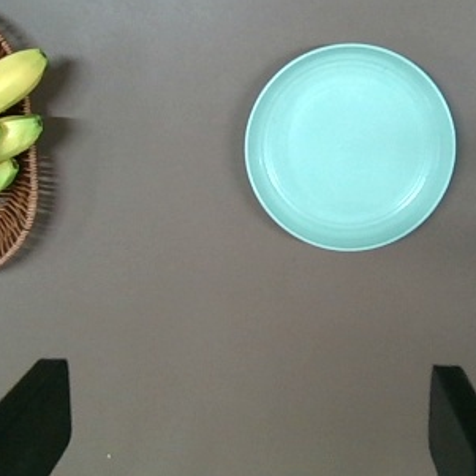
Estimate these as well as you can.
The true width of the mint-green plate located at (x=350, y=130) is 197 mm.
